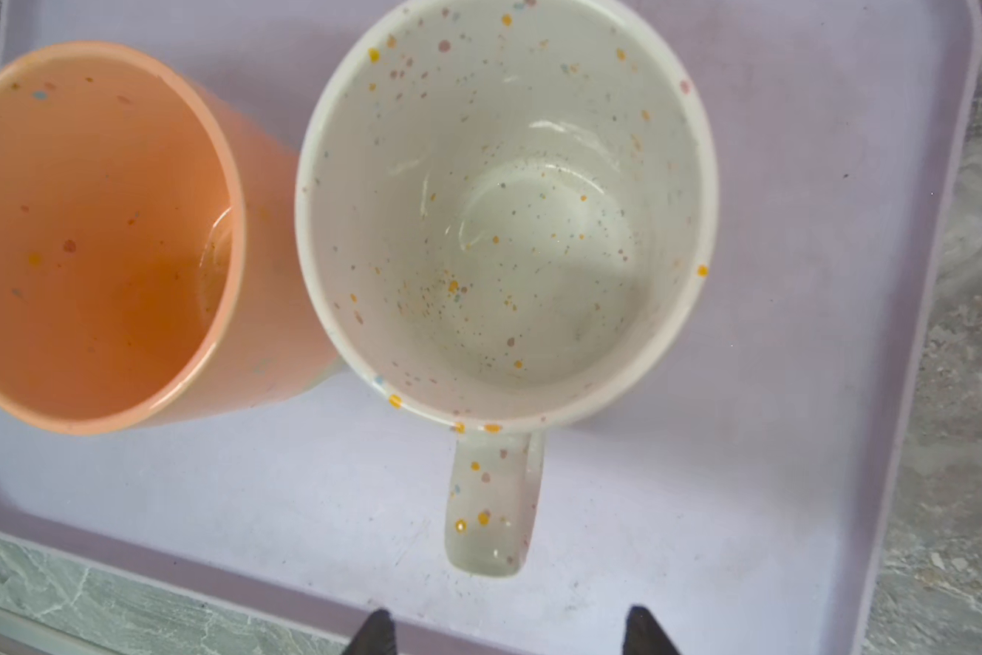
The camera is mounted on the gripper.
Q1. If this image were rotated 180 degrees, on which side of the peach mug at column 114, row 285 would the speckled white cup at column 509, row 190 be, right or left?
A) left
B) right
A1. A

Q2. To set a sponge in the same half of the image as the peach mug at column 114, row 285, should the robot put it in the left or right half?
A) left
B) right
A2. A

